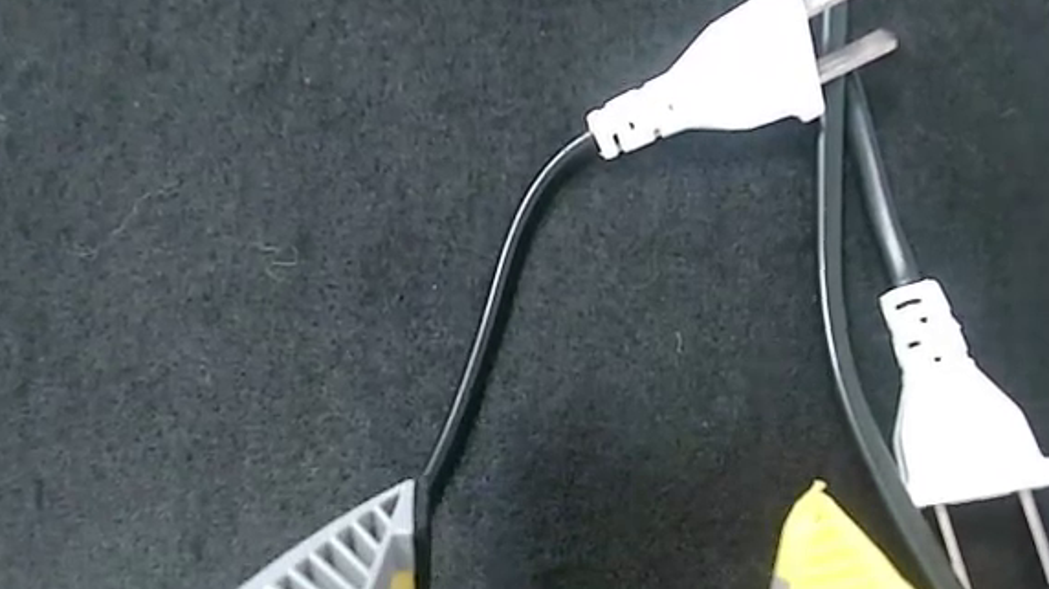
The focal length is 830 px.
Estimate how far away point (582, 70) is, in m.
0.161
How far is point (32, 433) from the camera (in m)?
0.163
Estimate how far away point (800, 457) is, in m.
0.150
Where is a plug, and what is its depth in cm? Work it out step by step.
Location: (965, 443)
Opposite edges: (902, 479), (1021, 409)
Size in pixels = √((1021 − 902)² + (479 − 409)²) = 138 px
Physical size ≈ 2.1 cm
Depth = focal length × physical size / size in pixels = 830 × 2.1 / 138 = 12.6 cm
